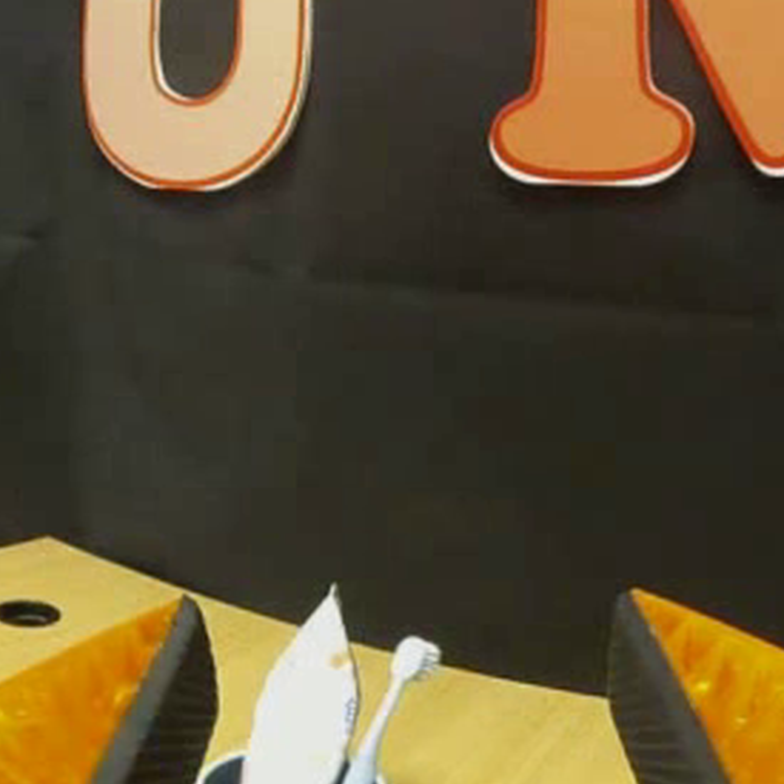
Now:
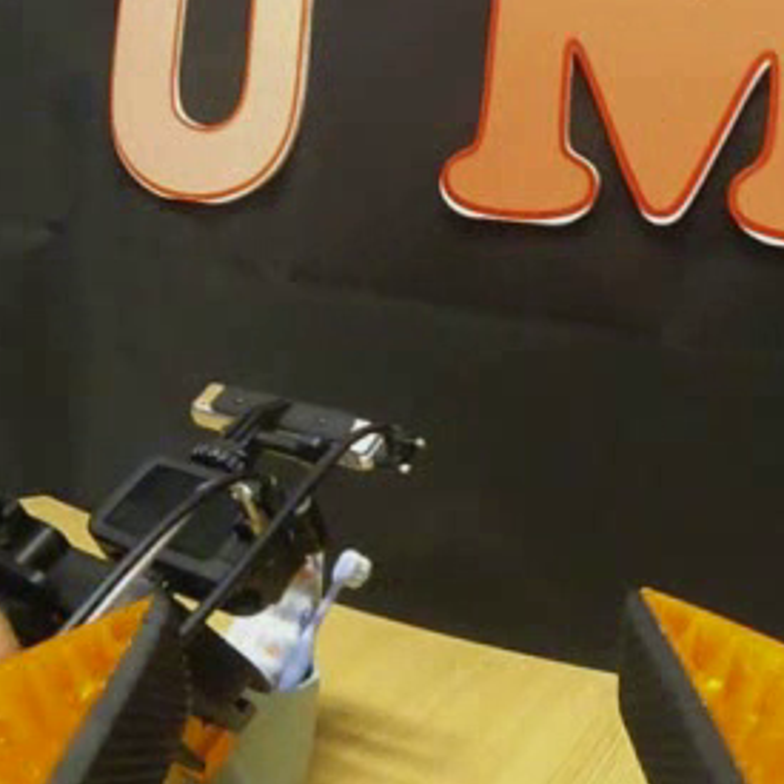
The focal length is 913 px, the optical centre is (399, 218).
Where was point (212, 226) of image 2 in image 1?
[212, 219]
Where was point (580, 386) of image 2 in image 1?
[689, 388]
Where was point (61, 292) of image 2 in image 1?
[44, 307]
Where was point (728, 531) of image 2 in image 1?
out of view
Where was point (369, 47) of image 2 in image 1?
out of view
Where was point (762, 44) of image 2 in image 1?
out of view
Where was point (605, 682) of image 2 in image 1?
hidden
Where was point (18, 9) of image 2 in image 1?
out of view
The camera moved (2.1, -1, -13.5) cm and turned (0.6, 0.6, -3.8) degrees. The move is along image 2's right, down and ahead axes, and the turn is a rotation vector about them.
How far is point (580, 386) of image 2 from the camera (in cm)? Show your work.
In image 1: (689, 388)
Lens distortion: too large to triangulate
Depth ≈ 60.0 cm
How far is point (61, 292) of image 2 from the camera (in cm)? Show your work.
In image 1: (44, 307)
Lens distortion: too large to triangulate
Depth ≈ 88.4 cm
